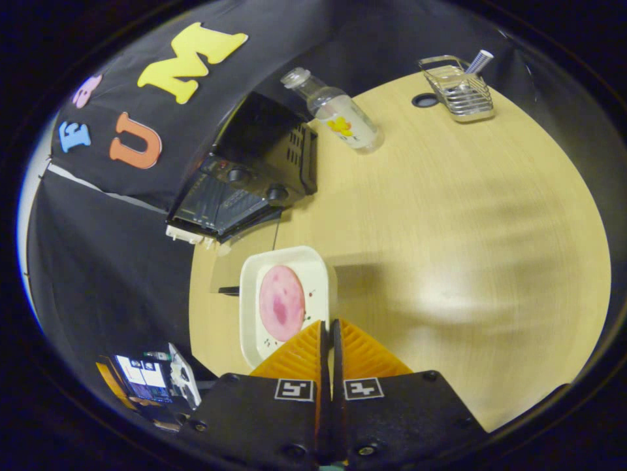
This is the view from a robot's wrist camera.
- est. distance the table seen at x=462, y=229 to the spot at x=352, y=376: 19 cm
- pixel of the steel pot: steel pot not visible
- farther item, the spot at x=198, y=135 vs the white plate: the spot at x=198, y=135
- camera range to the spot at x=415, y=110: 27 cm
